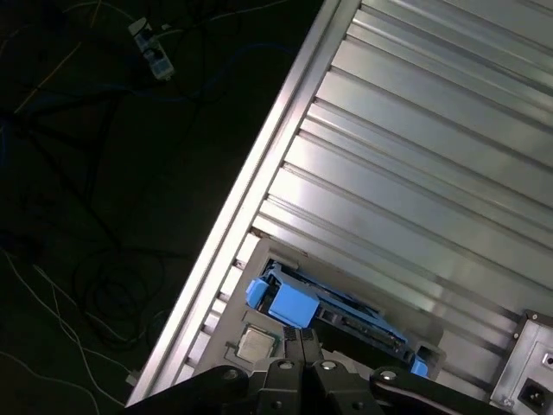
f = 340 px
**Note to self: check how much farther the spot at pixel (x=209, y=126) is from the camera than the ribbed desk at (x=415, y=173). Reply in plain English.**
Relative to the camera, the spot at pixel (x=209, y=126) is deeper than the ribbed desk at (x=415, y=173) by 0.85 m.

**Depth to the disk at (x=354, y=319), please. Reply in plain English.**
The range from the camera to the disk at (x=354, y=319) is 0.22 m.

**Which is more close to camera, the spot at pixel (x=79, y=220) or the spot at pixel (x=350, y=99)? Reply in plain English.**
Measured from the camera, the closer of the spot at pixel (x=79, y=220) and the spot at pixel (x=350, y=99) is the spot at pixel (x=350, y=99).

**what is distance of the spot at pixel (x=107, y=133) to the camera
Reply in plain English.**
The spot at pixel (x=107, y=133) sits 1.23 m from the camera.

**If I'm looking through this camera, how far away is the spot at pixel (x=106, y=94)? Reply in plain English.**
The spot at pixel (x=106, y=94) appears at a camera distance of 1.09 m.

**Work out how far the spot at pixel (x=201, y=13) is from the camera's viewpoint. Reply in plain English.**
Relative to the camera, the spot at pixel (x=201, y=13) sits at a depth of 1.24 m.

